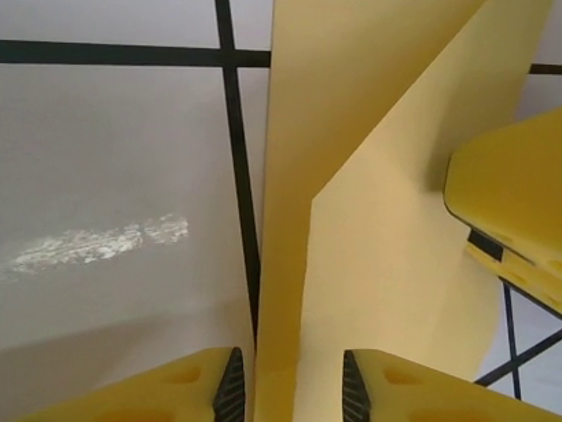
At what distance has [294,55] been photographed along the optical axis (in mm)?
128

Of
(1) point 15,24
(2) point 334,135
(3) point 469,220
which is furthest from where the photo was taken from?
(2) point 334,135

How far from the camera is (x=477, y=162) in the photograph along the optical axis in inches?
4.36

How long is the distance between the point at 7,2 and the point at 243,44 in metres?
0.048

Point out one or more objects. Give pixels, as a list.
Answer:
- paper [399, 254]

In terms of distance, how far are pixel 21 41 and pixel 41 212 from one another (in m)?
0.030

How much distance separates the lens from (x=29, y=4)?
92 millimetres

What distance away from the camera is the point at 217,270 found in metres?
0.116

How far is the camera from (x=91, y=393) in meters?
0.076

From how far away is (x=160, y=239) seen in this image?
10.8 cm

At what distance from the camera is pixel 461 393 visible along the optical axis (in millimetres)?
75

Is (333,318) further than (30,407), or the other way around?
(333,318)

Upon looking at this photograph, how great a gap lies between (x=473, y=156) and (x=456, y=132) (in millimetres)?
25

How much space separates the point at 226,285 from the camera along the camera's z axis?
11.7cm

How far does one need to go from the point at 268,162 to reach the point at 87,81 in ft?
0.142

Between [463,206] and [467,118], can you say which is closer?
[463,206]

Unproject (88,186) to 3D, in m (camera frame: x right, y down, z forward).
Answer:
(-0.035, -0.005, 0.099)

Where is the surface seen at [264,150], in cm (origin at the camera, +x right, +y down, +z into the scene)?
(-0.4, -1.4, 12.3)
